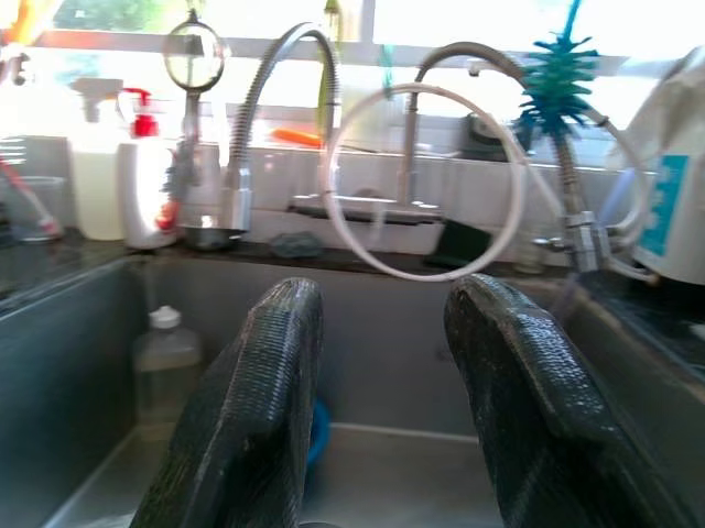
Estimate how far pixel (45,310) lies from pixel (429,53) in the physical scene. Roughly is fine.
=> about 0.49 metres
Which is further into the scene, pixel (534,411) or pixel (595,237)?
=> pixel (595,237)
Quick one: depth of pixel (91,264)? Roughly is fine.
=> about 0.48 metres
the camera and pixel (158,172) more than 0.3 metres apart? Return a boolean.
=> true
